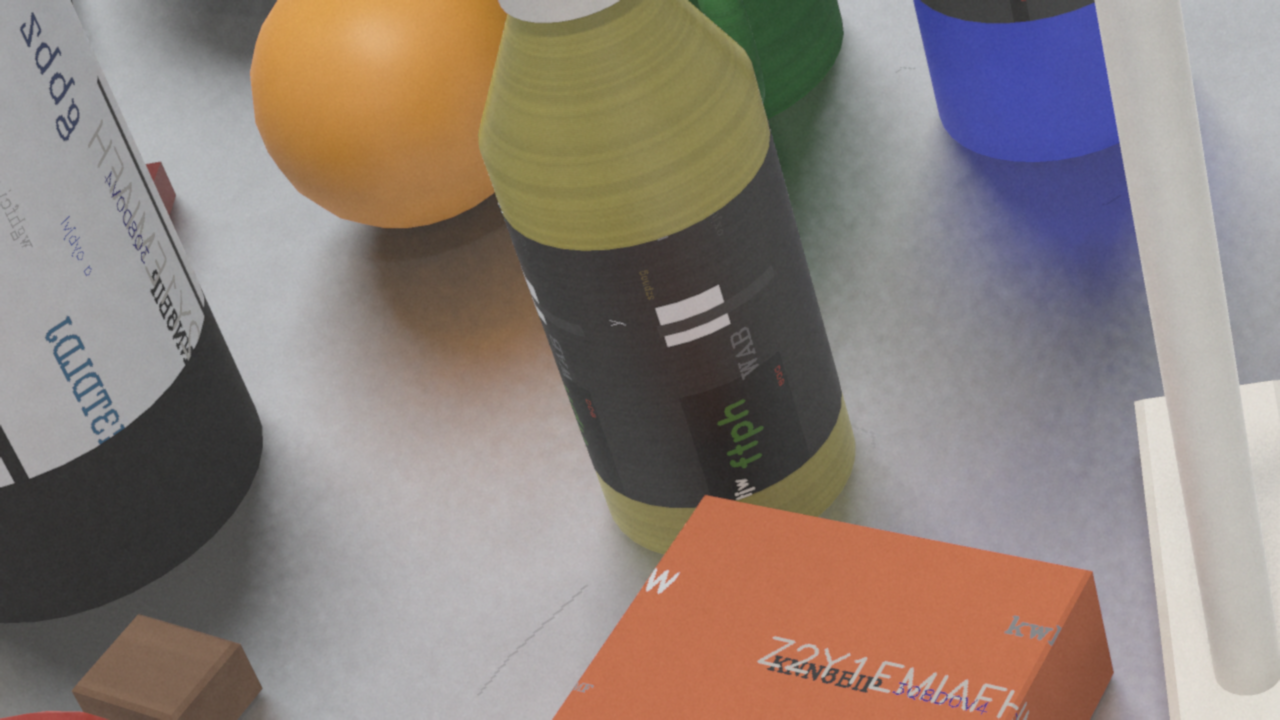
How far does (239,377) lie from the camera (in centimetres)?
63.1

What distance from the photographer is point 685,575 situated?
0.522 metres

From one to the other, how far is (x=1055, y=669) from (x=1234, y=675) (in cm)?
3.2

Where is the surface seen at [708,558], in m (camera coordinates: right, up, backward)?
(0.013, -0.038, -0.524)

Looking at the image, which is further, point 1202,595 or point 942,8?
point 942,8

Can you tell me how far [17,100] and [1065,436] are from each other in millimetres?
227

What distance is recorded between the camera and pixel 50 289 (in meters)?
0.562

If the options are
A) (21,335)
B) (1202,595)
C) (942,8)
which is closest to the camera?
(1202,595)

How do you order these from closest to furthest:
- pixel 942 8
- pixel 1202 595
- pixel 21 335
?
pixel 1202 595 < pixel 21 335 < pixel 942 8

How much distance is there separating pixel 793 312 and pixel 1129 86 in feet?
0.486

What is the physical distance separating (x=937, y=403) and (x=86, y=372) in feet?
0.600

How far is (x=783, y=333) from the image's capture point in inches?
21.31

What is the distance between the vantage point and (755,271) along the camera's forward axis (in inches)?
20.83

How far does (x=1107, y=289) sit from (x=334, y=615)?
7.28 inches

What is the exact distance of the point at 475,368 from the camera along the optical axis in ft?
2.092

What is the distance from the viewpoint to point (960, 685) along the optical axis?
0.482m

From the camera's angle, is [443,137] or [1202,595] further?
[443,137]

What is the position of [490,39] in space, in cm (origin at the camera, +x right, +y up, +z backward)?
(-3.6, 7.7, -65.2)

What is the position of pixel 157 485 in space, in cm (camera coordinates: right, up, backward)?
(-10.7, -2.8, -59.8)

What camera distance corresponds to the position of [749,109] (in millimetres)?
517

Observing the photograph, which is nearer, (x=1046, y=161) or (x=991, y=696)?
(x=991, y=696)

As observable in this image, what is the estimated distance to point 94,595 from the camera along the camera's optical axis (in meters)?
0.604

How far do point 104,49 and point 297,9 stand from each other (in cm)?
16.5
